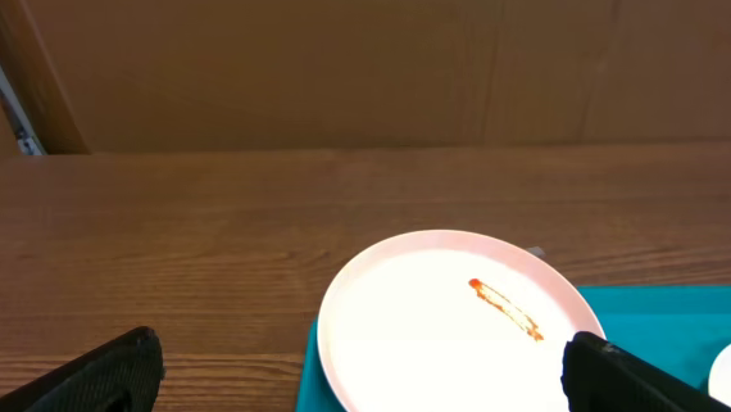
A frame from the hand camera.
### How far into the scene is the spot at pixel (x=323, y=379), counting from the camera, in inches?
11.0 inches

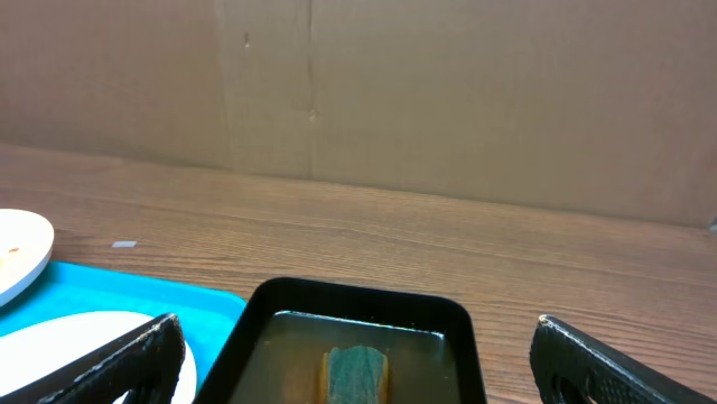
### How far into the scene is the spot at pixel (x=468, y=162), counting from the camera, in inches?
23.2 inches

